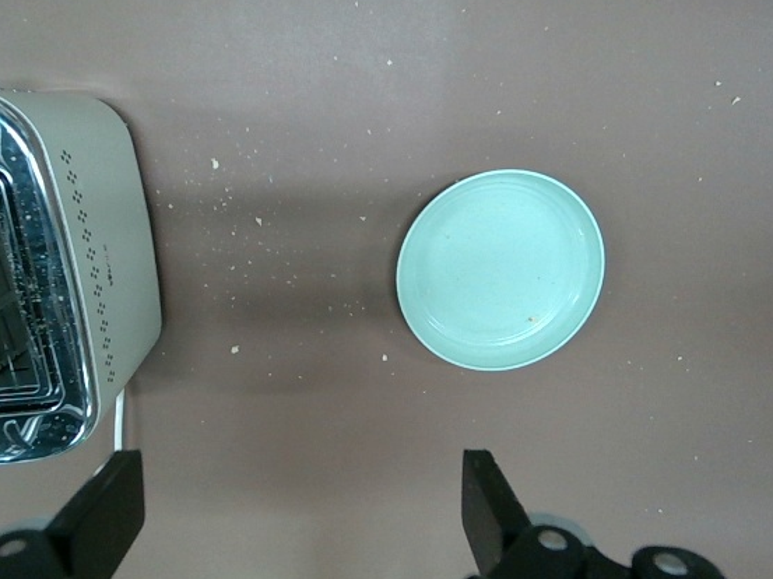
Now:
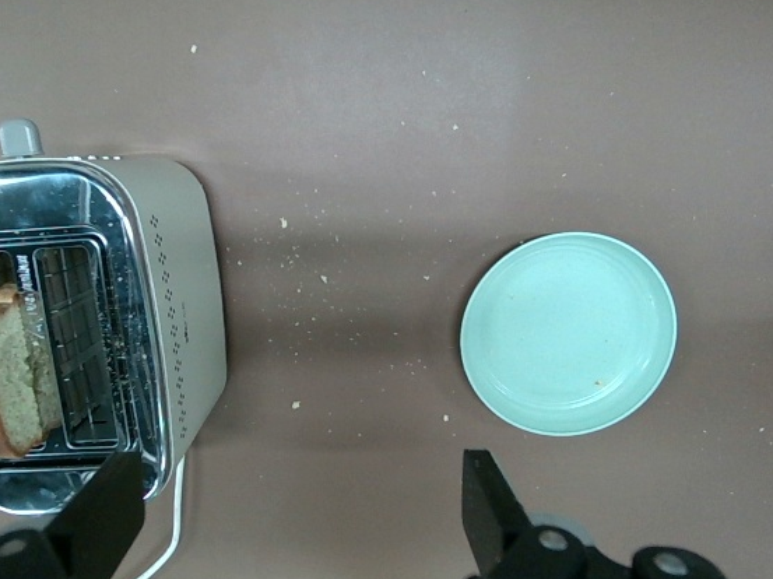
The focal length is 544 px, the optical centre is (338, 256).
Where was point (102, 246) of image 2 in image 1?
[7, 183]
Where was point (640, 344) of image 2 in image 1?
[571, 280]
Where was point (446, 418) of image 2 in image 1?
[385, 358]
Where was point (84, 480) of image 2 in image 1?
[7, 429]
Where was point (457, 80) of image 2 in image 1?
[391, 12]
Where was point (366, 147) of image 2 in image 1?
[299, 83]
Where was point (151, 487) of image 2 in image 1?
[78, 432]
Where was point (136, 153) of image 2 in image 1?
[52, 89]
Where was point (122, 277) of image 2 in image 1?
[30, 215]
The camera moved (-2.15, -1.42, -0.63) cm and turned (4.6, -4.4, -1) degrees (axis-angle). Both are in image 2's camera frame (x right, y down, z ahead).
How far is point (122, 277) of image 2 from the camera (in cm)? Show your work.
In image 1: (30, 215)
Lens distortion: small
With the camera's turn undone = (30, 215) rotated by (-4.6, 4.4, 1) degrees = (84, 255)
Shift in x = 84 - 122 = -38 px
Pixels from centre = 84 - 338 = -254 px
Depth = (focal length × move right - pixels from centre × move ahead) / shift = (544 × (-2.15) - (-254) × (-0.63)) / (-38) = (-1169.6 - 160.02) / (-38) = -1329.62 / (-38) = 35.0 cm
